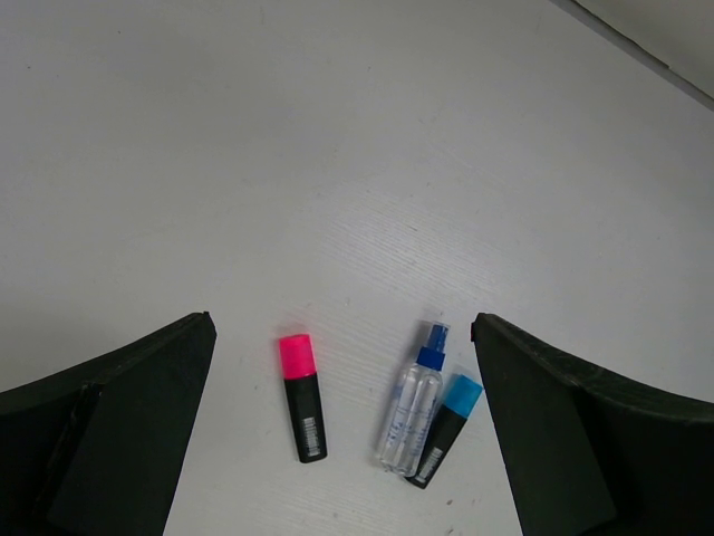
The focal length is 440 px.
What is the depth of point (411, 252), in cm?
39.5
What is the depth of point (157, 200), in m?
0.34
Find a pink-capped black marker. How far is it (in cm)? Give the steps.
Position in the image: (296, 348)
Endpoints: (293, 335), (313, 460)
Apparent span = √((313 - 293)² + (460 - 335)²) = 127 px
Actual span ≈ 10.5 cm
Distance from the camera = focal length · actual span / apparent span = 440 · 10.5 / 127 = 36.4 cm
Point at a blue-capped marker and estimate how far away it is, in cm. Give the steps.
Position in the image: (462, 396)
Endpoints: (415, 483), (471, 380)
Apparent span = √((471 - 415)² + (483 - 380)²) = 117 px
Actual span ≈ 10.4 cm
Distance from the camera = focal length · actual span / apparent span = 440 · 10.4 / 117 = 39.1 cm
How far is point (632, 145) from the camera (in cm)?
45.7
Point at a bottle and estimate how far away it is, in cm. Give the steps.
Position in the image: (417, 390)
Endpoints: (393, 472), (437, 324)
Apparent span = √((437 - 393)² + (472 - 324)²) = 154 px
Actual span ≈ 13.0 cm
Distance from the camera = focal length · actual span / apparent span = 440 · 13.0 / 154 = 37.1 cm
